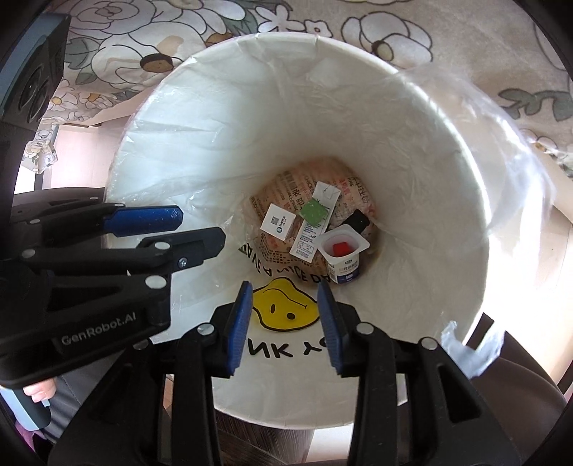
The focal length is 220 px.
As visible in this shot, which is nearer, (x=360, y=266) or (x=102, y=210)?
(x=102, y=210)

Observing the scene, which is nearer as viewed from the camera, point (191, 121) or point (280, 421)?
point (280, 421)

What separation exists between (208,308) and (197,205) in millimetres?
108

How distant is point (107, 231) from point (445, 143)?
17.8cm

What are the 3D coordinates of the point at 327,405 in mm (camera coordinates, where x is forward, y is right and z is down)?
(113, 30, 116)

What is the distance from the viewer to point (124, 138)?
11.3 centimetres

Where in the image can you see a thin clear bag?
(518, 170)

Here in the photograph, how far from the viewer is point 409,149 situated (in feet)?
0.334

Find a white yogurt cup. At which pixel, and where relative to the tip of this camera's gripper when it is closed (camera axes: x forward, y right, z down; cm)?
[342,255], offset (15.9, 7.8, -0.9)

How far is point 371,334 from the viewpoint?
72mm

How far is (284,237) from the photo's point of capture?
12.71 inches

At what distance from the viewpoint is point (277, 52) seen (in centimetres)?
9.0

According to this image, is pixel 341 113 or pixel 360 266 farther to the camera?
pixel 360 266

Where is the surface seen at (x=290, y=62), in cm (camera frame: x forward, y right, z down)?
(9.7, 0.4, -9.8)

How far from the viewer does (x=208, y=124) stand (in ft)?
0.534

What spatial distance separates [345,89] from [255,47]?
5.7 cm

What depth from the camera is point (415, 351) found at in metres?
0.066

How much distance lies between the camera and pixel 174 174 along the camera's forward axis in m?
0.173

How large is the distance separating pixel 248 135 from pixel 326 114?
8.6cm
